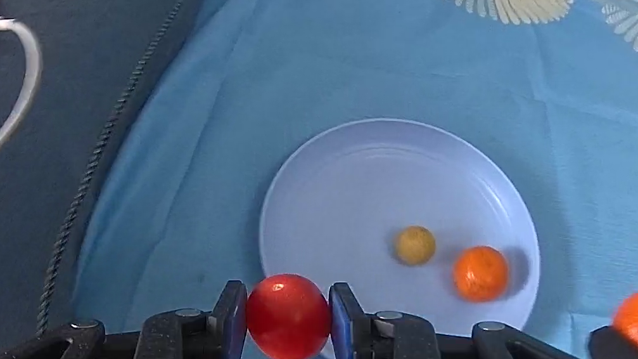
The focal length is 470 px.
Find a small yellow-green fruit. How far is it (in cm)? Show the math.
Position in the image: (413, 245)
Edge pixels: (393, 246), (436, 246)
Span in the image = 436 − 393 = 43 px
Real span ≈ 3.0 cm
Depth = focal length × real span / span in the image = 470 × 3.0 / 43 = 32.8 cm
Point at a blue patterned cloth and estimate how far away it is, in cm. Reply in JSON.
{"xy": [431, 85], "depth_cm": 41.5}
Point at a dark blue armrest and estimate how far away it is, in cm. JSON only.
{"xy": [13, 60], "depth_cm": 21.8}
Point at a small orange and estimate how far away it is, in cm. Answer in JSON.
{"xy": [479, 273], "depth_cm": 28.8}
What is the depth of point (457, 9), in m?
0.470
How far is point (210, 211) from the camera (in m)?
0.339
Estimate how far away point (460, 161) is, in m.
0.353
